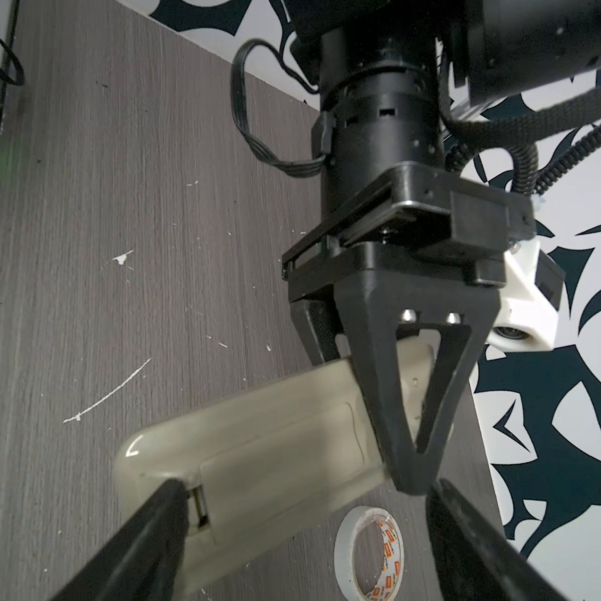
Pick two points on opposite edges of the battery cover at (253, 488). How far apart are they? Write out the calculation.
Actual size ≈ 4.7 cm
Opposite edges: (222, 400), (274, 545)
Apparent size = sqrt((274 - 222)^2 + (545 - 400)^2) = 154 px
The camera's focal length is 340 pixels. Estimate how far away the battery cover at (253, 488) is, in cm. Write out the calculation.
Depth = focal length * actual size / apparent size = 340 * 4.7 / 154 = 10.4 cm
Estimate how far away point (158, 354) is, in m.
0.328
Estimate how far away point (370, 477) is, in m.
0.127
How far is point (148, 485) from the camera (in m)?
0.096
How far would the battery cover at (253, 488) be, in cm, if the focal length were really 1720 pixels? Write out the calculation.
Depth = focal length * actual size / apparent size = 1720 * 4.7 / 154 = 52.5 cm
